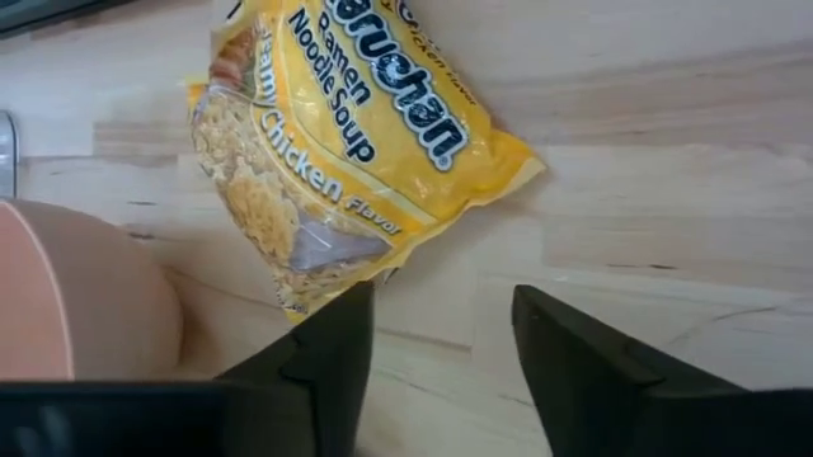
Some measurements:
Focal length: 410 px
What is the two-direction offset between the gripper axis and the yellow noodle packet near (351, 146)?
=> 2.9 centimetres left, 3.4 centimetres up
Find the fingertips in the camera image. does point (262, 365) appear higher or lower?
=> lower
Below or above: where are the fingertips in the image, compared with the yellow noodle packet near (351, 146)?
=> below
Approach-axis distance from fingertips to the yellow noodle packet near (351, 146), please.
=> approx. 4.2 centimetres
